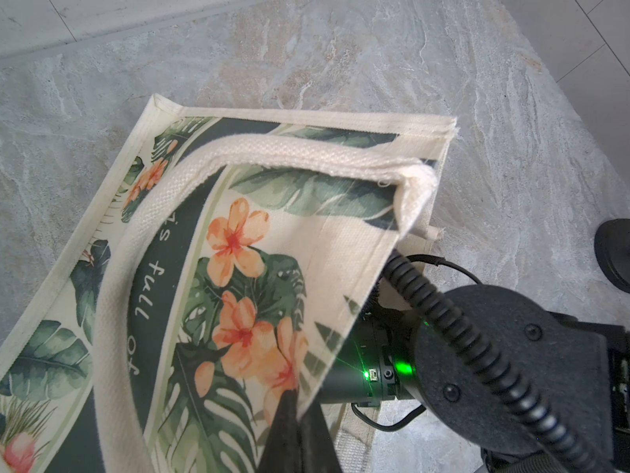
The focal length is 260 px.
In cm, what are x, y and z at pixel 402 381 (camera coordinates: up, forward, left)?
(-7.1, 13.9, -4.6)

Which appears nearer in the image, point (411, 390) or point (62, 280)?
point (411, 390)

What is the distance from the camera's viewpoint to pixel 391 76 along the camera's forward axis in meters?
0.44

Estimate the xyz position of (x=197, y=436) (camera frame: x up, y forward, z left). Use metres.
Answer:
(-0.084, 0.114, 0.052)

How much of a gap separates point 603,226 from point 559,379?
1.715 ft

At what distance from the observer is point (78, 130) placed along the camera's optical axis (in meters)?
0.32

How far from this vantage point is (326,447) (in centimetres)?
6.6

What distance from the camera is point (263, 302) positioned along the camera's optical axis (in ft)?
0.40

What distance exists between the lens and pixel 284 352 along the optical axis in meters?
0.10

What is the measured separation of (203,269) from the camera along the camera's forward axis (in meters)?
0.14

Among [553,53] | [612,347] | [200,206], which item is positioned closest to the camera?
[612,347]

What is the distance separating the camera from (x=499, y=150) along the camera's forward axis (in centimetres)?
45.5

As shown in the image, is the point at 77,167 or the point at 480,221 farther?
the point at 480,221

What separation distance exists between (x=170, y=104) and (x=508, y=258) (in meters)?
0.53

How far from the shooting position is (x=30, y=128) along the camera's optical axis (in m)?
0.31

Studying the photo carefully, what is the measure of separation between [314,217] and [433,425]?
0.34 metres

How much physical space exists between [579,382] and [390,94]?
42.4 cm
